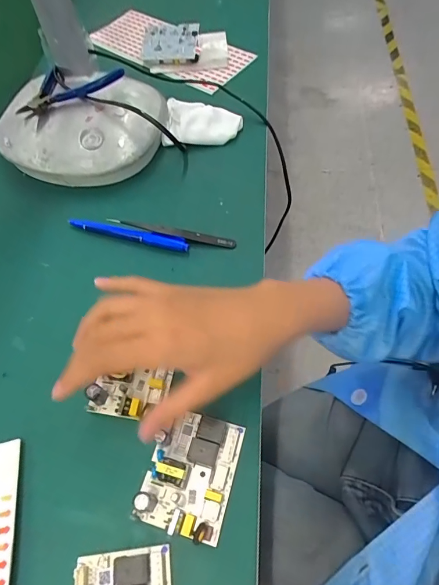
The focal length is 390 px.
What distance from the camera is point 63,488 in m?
0.29

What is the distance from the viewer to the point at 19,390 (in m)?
0.32

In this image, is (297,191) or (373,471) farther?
(297,191)

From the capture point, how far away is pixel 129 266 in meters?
0.38

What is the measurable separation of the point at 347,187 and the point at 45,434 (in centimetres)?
134.6

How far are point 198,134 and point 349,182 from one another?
1.10 m

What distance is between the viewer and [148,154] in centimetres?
44.7

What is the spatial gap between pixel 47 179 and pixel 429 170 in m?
1.42

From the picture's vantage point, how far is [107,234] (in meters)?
0.40

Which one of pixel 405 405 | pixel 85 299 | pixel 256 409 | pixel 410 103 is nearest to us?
pixel 256 409

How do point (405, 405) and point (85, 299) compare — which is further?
point (405, 405)

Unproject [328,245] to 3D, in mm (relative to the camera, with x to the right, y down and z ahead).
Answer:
(363, -157, 1287)

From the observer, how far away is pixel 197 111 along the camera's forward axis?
461 millimetres

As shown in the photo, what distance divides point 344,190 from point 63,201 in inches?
46.13

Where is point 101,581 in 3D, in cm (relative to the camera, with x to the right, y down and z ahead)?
(-7.8, 19.1, 25.6)

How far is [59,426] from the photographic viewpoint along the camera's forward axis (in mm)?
306

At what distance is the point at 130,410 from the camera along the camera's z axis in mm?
301

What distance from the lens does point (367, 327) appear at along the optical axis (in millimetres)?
306

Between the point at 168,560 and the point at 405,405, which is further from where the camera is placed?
the point at 405,405

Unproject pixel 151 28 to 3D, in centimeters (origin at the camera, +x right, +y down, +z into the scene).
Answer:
(-9.8, -38.2, 56.1)

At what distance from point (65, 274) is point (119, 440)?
173mm

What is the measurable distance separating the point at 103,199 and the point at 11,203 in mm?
103

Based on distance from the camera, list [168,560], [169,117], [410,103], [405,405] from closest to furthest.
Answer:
[168,560]
[405,405]
[169,117]
[410,103]
